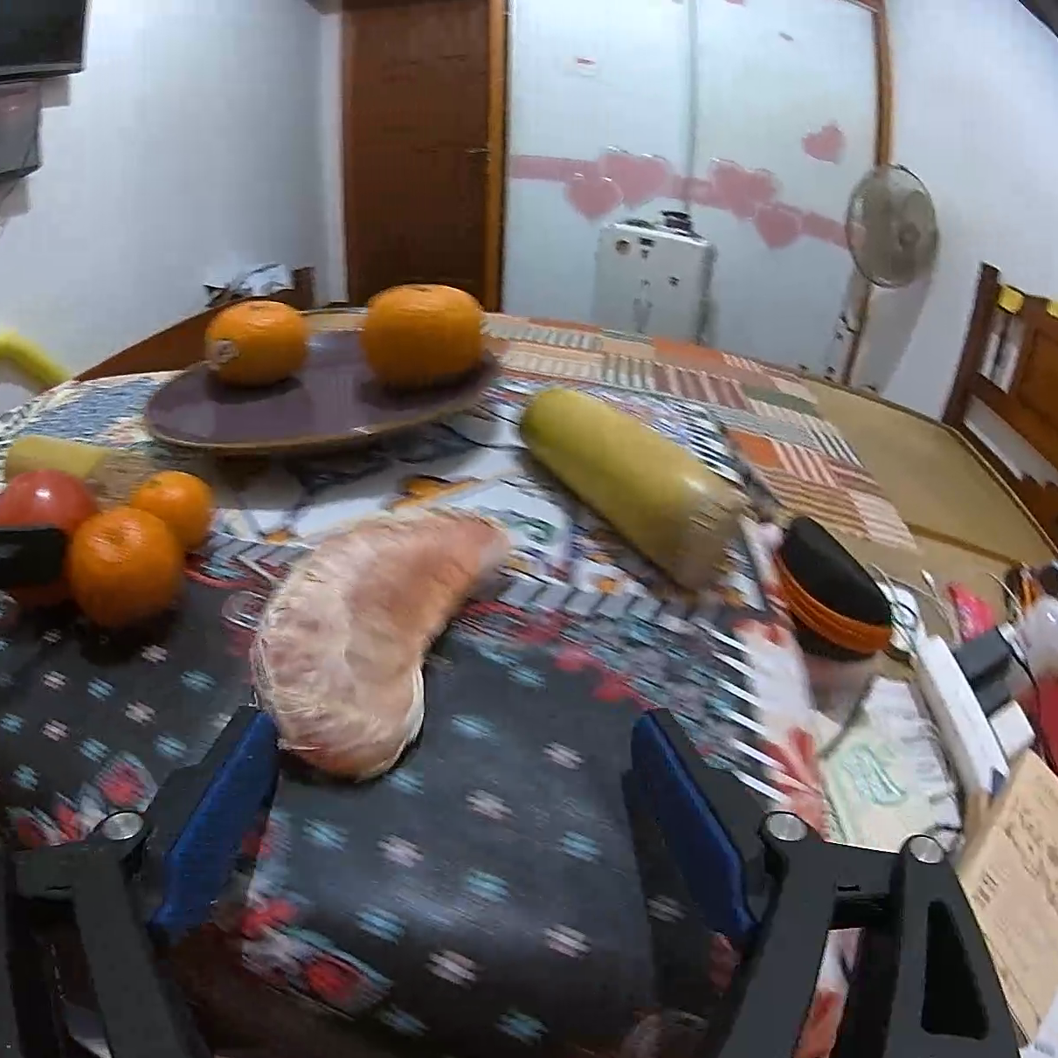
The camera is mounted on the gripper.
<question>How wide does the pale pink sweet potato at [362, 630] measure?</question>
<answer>Looks like 0.042m.</answer>
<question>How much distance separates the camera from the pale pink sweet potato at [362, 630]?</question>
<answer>0.132m, roughly.</answer>
